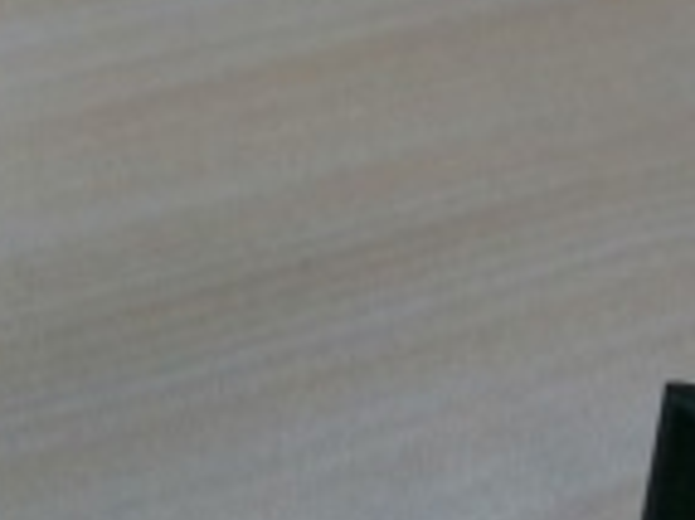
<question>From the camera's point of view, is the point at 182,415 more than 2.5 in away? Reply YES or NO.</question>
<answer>YES</answer>
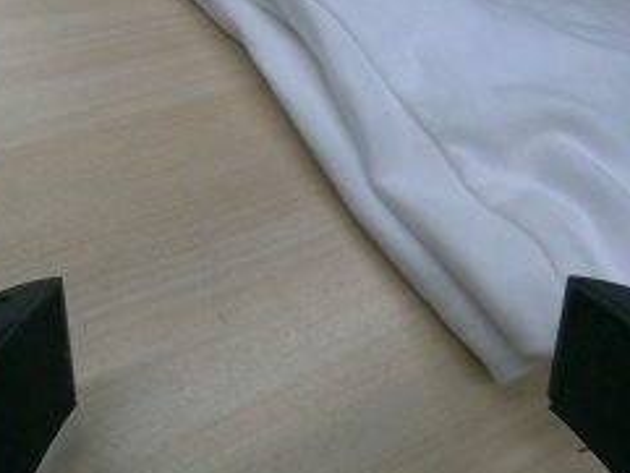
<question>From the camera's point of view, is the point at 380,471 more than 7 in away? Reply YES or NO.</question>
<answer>NO</answer>
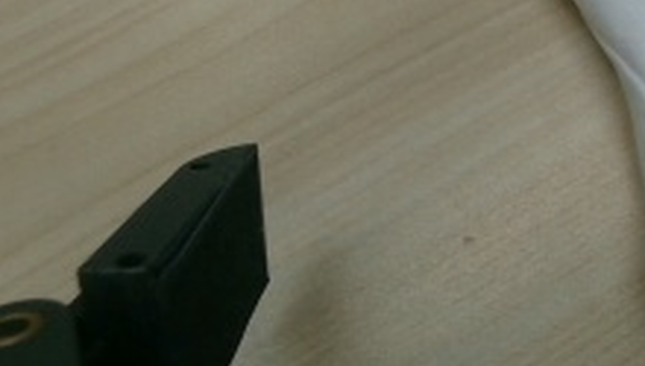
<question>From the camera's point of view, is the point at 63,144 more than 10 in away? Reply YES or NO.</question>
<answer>NO</answer>
